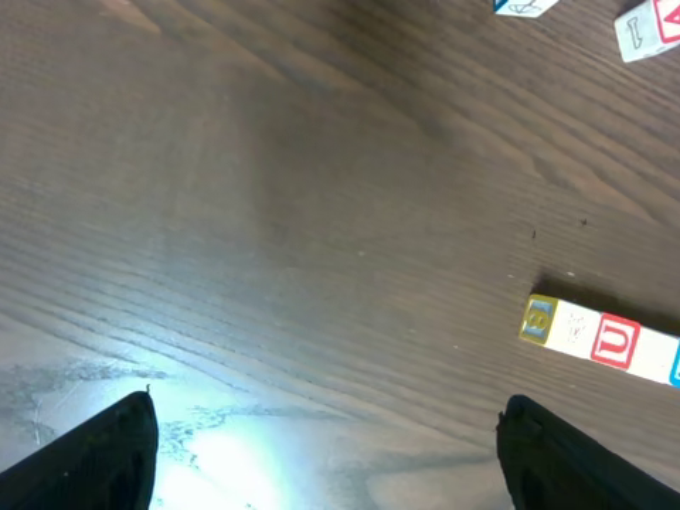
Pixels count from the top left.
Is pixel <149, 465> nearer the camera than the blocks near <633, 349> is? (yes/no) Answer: yes
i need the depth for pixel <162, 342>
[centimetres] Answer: roughly 25.8 cm
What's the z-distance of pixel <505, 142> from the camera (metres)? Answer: roughly 0.299 m
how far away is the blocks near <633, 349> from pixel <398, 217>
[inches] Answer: roughly 6.5 in
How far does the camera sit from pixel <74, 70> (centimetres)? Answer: roughly 24.5 cm
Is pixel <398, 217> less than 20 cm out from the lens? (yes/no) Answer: no
